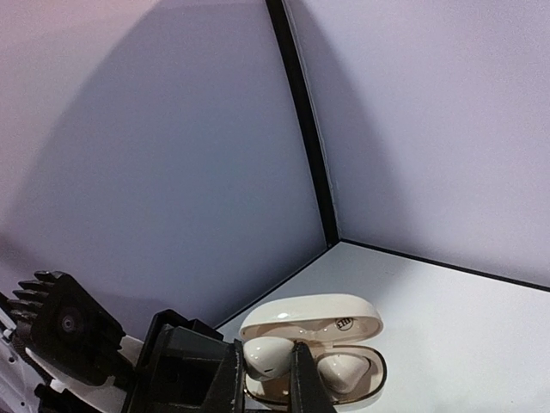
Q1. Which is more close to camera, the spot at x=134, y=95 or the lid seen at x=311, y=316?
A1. the lid seen at x=311, y=316

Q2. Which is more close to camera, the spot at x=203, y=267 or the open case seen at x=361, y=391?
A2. the open case seen at x=361, y=391

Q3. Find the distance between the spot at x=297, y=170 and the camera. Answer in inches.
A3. 30.1 inches

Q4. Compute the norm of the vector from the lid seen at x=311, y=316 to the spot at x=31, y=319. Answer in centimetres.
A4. 10.9 centimetres

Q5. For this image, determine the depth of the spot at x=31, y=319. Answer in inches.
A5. 3.3 inches

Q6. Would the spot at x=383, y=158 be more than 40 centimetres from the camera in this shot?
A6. yes

